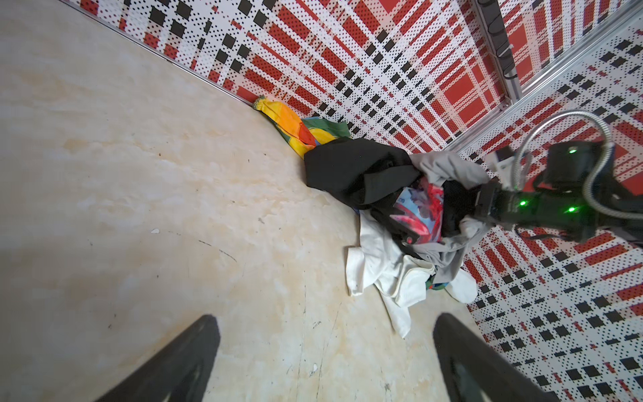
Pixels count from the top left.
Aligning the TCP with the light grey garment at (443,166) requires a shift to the right.
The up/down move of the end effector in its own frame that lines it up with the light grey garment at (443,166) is 0.06 m down.
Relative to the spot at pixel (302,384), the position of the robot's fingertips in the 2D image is higher.
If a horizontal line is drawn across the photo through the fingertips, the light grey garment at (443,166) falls above it.
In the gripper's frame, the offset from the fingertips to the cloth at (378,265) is 0.10 m right, 0.21 m down and 0.27 m forward.
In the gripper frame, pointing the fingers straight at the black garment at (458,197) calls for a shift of 0.27 m right and 0.11 m down.
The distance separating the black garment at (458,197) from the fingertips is 0.44 m.
